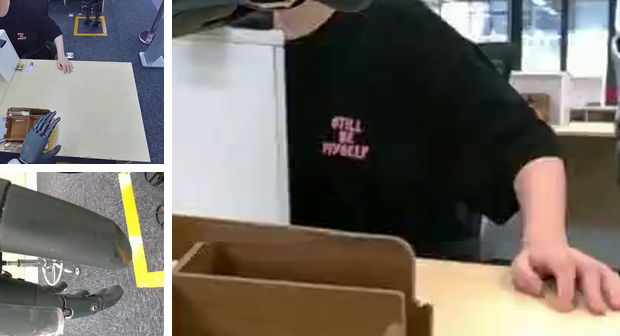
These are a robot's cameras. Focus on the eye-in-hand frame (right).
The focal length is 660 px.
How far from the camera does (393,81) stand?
0.979 meters

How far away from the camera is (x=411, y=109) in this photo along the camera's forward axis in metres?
0.975

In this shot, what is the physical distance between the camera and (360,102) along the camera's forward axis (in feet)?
3.230

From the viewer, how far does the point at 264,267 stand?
0.953ft

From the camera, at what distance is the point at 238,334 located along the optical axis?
0.267m

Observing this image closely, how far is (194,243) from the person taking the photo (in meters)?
0.300

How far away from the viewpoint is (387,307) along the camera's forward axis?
0.816ft

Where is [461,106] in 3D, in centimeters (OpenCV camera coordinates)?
(9.8, -8.9, 96.0)

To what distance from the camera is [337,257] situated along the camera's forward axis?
0.279 metres

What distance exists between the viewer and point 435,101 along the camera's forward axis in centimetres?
97.0
